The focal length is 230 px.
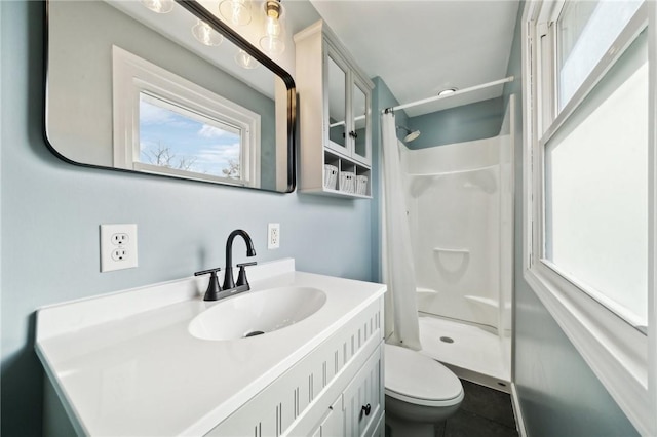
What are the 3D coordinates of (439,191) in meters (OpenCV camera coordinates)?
(1.15, -0.28, 2.41)

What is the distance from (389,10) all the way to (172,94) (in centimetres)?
126

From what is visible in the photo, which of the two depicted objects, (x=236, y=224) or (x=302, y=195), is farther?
(x=302, y=195)

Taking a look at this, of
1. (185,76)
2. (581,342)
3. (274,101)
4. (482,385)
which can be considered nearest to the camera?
(581,342)

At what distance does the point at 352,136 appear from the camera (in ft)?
4.59

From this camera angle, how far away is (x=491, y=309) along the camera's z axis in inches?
82.2

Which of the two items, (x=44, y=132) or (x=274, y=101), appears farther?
(x=274, y=101)

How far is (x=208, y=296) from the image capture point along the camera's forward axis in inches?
28.3

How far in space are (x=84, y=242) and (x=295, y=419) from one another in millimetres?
622

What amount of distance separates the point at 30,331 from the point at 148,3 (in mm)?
872

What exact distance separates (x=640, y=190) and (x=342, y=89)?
48.6 inches

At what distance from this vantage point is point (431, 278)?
246 cm

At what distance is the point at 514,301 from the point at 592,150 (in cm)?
117

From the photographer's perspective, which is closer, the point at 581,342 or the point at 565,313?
the point at 581,342

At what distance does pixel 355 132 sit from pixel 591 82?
104 centimetres

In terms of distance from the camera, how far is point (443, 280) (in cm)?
239

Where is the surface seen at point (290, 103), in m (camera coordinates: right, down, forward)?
(-0.18, -0.55, 1.12)

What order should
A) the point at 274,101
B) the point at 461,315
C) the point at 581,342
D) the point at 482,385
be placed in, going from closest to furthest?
the point at 581,342
the point at 274,101
the point at 482,385
the point at 461,315

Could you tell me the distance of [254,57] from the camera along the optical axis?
94cm

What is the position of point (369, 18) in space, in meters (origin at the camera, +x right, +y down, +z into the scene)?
(0.23, -1.15, 1.35)

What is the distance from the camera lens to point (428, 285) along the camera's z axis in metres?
2.46

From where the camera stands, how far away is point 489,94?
2.18m

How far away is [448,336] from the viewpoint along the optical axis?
6.65 ft
